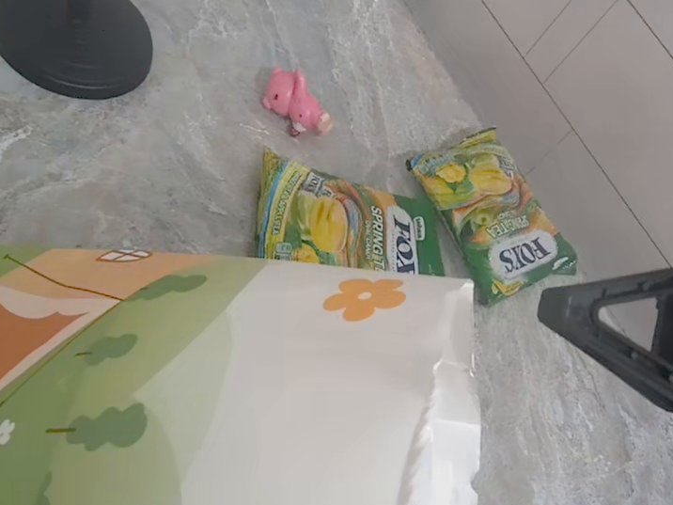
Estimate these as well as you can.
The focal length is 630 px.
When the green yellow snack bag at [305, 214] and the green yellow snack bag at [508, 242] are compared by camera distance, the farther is the green yellow snack bag at [508, 242].
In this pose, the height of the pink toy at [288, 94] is 0.8 inches.
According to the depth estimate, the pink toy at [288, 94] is 21.9 inches from the camera.
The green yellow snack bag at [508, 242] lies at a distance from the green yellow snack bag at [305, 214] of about 7.9 inches.
